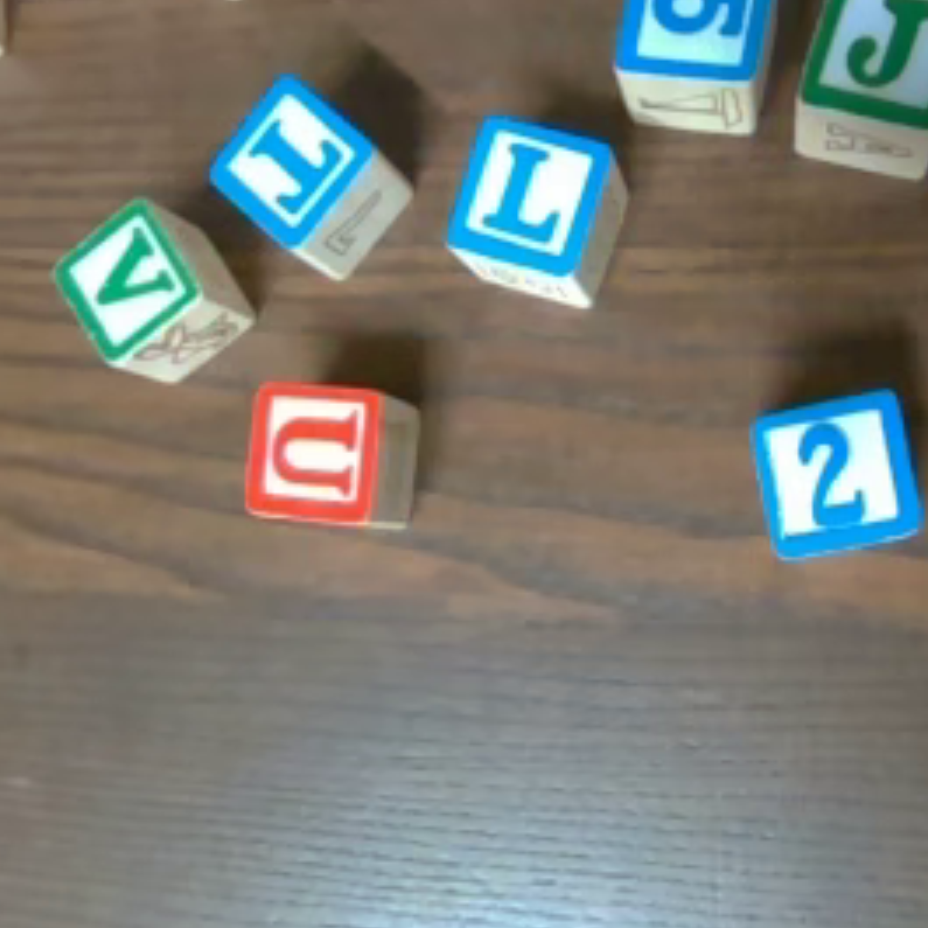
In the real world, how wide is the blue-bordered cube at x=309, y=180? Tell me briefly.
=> Maybe 3.9cm.
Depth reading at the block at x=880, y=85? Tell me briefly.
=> Around 22.7cm.
